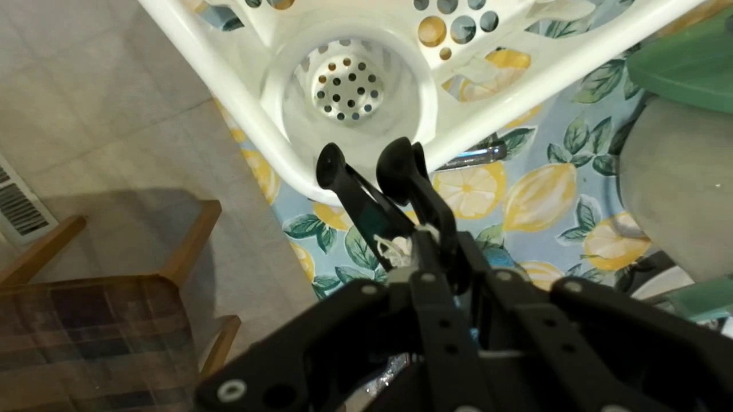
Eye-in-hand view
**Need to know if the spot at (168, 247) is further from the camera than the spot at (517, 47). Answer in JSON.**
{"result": true}

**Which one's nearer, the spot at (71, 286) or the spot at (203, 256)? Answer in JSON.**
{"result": "spot at (71, 286)"}

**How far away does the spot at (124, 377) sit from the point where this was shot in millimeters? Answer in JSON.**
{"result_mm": 886}

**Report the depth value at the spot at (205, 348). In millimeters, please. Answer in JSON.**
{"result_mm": 1435}

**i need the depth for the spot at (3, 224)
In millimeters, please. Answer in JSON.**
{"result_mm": 1194}

